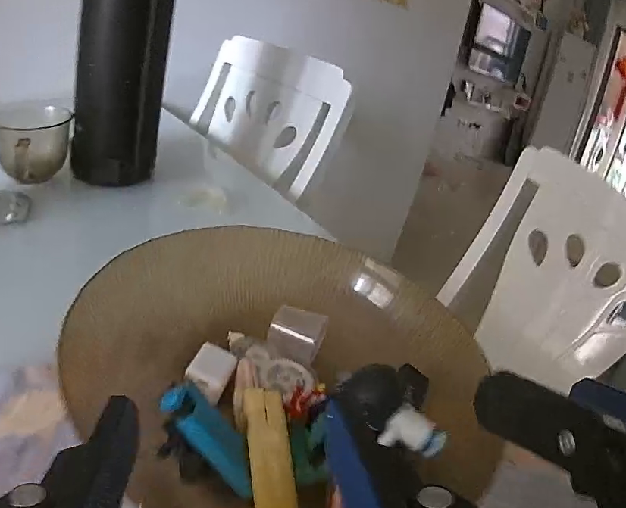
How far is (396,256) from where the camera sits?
233.8cm

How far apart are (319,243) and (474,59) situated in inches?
164.47

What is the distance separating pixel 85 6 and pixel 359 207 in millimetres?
1326

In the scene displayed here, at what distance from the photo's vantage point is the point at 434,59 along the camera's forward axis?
1.50 metres

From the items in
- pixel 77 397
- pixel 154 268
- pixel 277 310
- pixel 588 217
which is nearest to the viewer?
pixel 77 397

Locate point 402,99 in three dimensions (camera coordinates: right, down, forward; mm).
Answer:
(317, -521, 1509)

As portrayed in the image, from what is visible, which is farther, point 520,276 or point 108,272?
point 520,276

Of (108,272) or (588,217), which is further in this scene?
(588,217)

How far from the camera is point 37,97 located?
792 mm

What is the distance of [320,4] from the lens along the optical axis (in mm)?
1111

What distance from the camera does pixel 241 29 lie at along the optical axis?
3.350 ft

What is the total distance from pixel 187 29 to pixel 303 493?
3.223 feet

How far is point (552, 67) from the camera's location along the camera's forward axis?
14.719 feet

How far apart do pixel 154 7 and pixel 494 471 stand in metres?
0.50

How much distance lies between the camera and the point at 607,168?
4791 mm

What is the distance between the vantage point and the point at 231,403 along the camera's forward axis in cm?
29.2

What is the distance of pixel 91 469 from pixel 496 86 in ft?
15.86

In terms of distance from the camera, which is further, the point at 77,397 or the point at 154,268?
the point at 154,268

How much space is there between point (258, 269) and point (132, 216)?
207 millimetres

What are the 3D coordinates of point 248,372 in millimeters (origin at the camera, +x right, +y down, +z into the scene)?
(-41, 77, 294)

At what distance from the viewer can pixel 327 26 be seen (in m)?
1.16

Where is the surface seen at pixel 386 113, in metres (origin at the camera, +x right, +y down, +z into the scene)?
(0.256, -0.464, 1.498)

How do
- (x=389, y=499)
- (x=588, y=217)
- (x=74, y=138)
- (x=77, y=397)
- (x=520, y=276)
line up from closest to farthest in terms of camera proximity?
(x=389, y=499), (x=77, y=397), (x=74, y=138), (x=588, y=217), (x=520, y=276)
